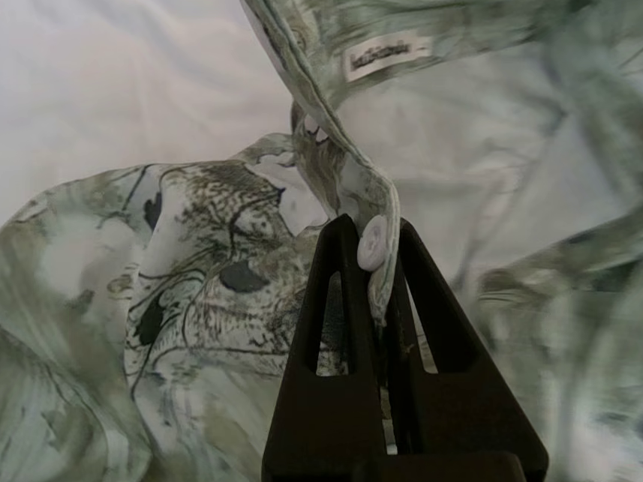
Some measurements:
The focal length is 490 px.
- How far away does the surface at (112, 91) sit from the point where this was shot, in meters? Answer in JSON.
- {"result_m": 0.270}
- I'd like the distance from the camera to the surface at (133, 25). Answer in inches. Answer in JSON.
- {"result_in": 11.0}
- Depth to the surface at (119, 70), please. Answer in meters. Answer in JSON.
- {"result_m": 0.273}
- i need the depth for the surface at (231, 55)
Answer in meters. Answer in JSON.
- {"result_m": 0.282}
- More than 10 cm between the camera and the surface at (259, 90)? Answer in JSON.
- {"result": true}
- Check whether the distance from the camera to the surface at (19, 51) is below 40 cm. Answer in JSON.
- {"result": true}
